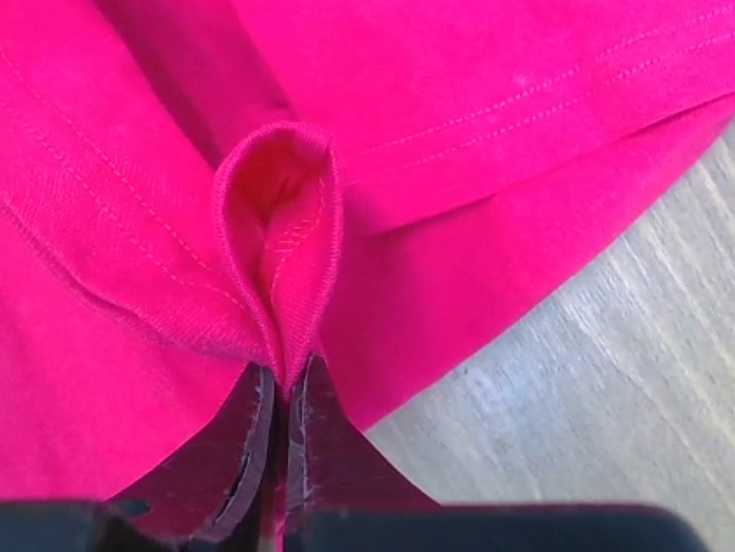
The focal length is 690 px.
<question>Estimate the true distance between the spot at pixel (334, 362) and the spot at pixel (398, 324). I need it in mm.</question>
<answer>22</answer>
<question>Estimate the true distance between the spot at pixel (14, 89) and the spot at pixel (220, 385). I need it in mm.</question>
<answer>95</answer>
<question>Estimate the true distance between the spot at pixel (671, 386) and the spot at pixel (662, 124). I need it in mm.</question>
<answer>77</answer>
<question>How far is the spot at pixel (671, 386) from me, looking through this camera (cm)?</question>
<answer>21.1</answer>
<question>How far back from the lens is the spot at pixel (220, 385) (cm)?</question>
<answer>19.6</answer>
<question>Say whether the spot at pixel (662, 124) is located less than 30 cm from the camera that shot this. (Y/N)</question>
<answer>Y</answer>
